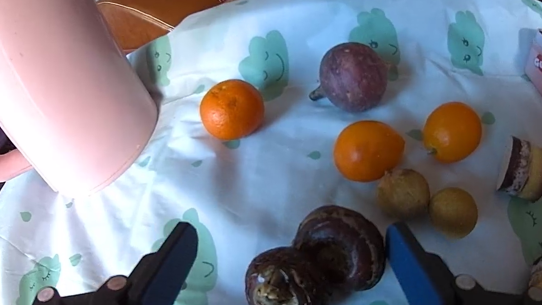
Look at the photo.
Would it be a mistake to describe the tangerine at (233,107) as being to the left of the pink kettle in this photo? yes
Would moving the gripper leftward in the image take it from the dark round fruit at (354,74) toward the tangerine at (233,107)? yes
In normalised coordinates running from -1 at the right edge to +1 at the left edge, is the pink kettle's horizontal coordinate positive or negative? positive
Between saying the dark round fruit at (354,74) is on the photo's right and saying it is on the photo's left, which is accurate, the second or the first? the first
